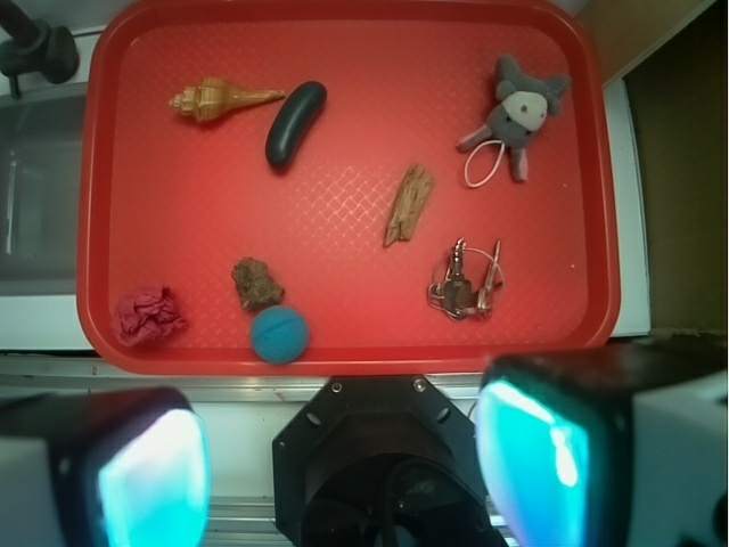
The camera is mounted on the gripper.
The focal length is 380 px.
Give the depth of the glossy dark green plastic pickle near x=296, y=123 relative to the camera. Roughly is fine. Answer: Around 26 cm
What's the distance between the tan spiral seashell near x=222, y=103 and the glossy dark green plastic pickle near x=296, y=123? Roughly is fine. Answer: Around 6 cm
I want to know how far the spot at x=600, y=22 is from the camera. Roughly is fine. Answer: Around 27 cm
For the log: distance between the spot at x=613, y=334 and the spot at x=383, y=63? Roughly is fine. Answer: Around 28 cm
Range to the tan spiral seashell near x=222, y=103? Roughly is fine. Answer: Around 27 cm
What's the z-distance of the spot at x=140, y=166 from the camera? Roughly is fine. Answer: Around 28 cm
